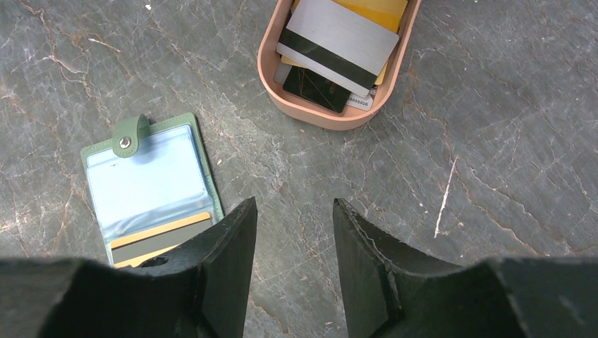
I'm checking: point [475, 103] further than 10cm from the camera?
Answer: Yep
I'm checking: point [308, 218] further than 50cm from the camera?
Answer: Nope
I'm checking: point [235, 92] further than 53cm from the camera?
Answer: Nope
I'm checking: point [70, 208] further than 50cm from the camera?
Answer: Nope
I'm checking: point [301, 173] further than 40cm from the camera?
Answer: Nope
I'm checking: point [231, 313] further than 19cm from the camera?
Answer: Nope
